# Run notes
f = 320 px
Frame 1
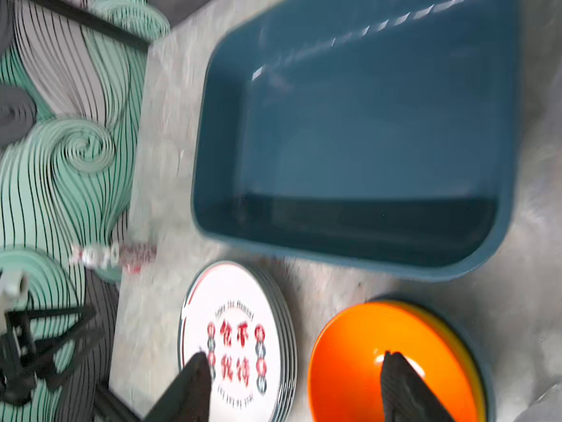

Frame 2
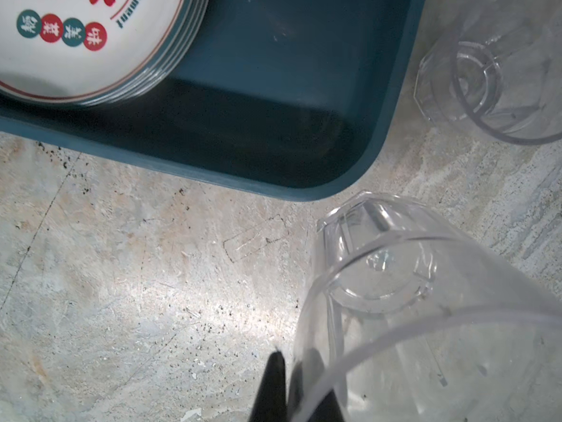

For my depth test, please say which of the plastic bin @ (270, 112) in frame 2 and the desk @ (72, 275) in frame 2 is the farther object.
the desk
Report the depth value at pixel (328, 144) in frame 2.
0.246 metres
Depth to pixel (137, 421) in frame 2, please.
0.312 metres
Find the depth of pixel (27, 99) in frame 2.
0.217 metres
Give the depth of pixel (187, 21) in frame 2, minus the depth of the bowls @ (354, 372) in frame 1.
-0.057 metres
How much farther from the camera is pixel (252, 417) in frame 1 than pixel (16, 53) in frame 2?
0.162 metres
